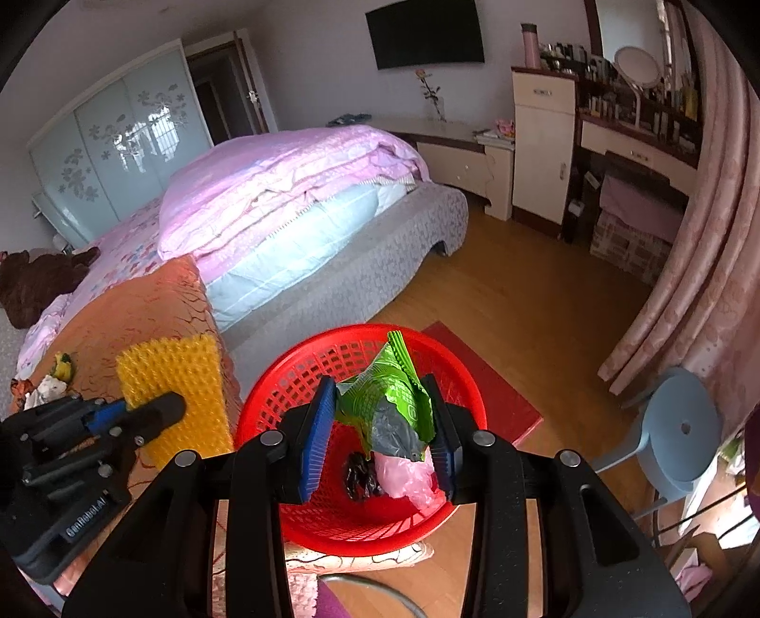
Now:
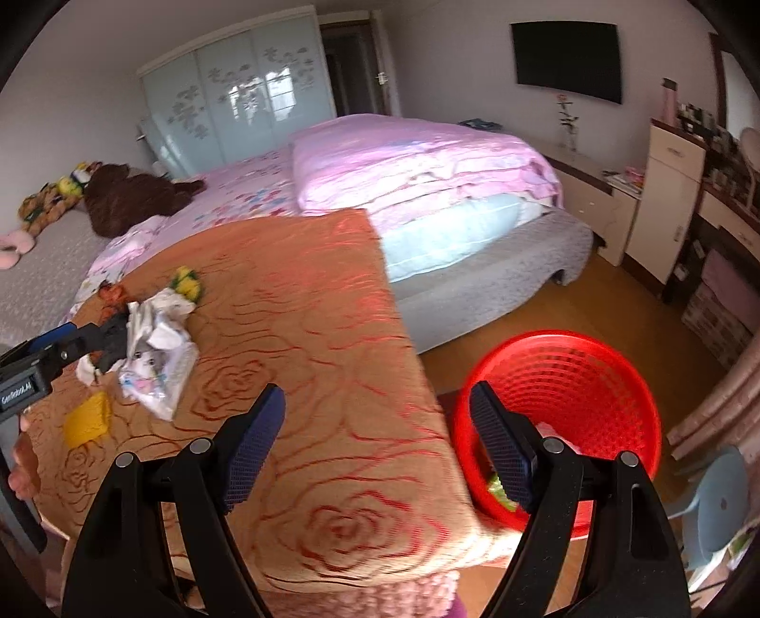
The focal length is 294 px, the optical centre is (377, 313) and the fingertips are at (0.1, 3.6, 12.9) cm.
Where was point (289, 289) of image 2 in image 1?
[120, 354]
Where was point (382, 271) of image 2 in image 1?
[195, 314]
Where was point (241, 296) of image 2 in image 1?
[94, 367]
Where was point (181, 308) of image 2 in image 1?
[57, 389]
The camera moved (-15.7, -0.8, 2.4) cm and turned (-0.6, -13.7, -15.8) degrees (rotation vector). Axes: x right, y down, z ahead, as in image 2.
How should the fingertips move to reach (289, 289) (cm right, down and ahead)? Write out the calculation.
In image 1: (120, 354)
Lens distortion: too large to triangulate
Estimated depth ≈ 29.7 cm
Right of the camera ≈ -9.1 cm
Down from the camera ≈ -2.5 cm
Offset = (right, down, depth) - fingertips = (-9.1, -2.5, 29.7) - (0.1, 3.6, 12.9) = (-9.2, -6.1, 16.8) cm
Between the fingers? no
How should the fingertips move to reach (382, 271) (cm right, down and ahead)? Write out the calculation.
In image 1: (195, 314)
Lens distortion: too large to triangulate
Estimated depth ≈ 32.6 cm
Right of the camera = (x - centre x) · depth / focal length = (382 - 377) · 32.6 / 294 = 0.6 cm
Down from the camera = (y - centre y) · depth / focal length = (271 - 313) · 32.6 / 294 = -4.7 cm
Offset = (right, down, depth) - fingertips = (0.6, -4.7, 32.6) - (0.1, 3.6, 12.9) = (0.5, -8.3, 19.7) cm
Between the fingers? no
